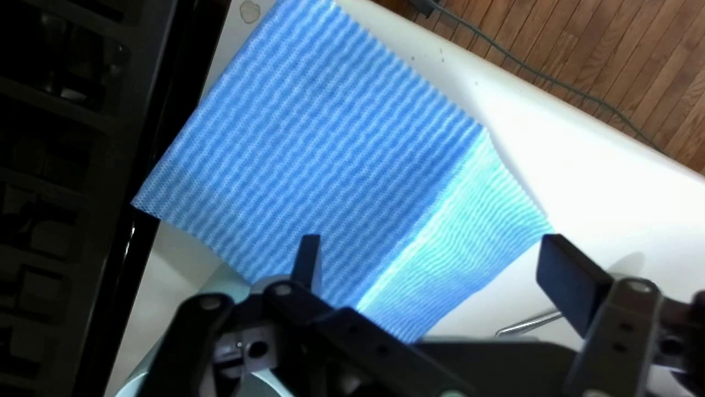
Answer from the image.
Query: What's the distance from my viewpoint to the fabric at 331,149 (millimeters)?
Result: 233mm
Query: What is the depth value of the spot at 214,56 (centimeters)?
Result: 25.0cm
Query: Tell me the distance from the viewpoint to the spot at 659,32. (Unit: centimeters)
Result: 115.8cm
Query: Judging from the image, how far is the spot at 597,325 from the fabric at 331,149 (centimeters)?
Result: 16.7cm
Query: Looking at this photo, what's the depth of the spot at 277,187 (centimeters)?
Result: 23.9cm
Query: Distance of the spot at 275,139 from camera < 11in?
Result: Yes
